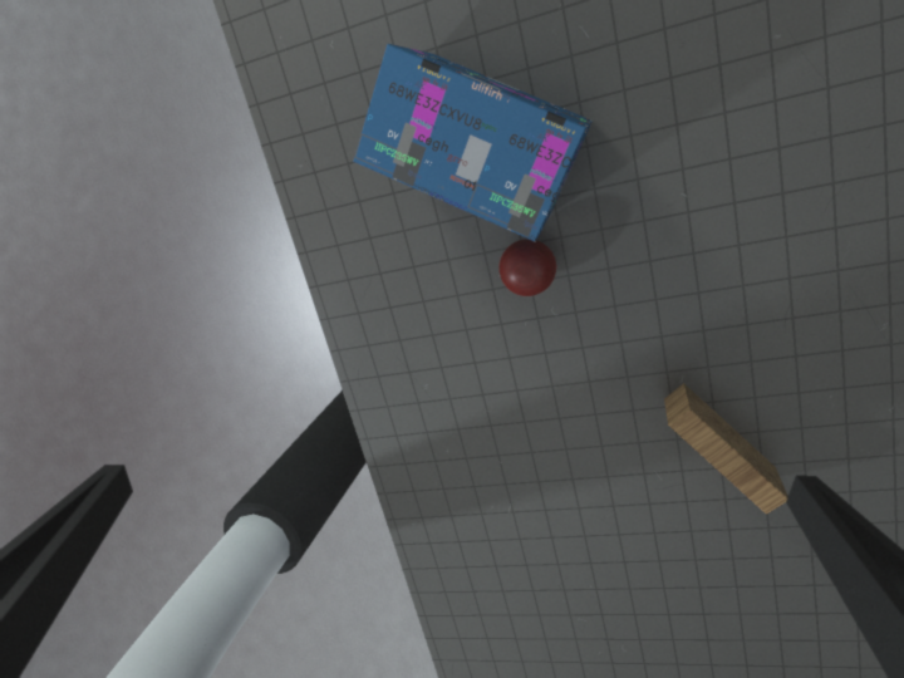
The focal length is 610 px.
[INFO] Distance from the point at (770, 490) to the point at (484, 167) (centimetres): 31.5
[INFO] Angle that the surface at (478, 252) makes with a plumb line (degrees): 90
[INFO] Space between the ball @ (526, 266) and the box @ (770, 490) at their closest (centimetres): 13.3
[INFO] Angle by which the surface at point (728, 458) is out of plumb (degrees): 90
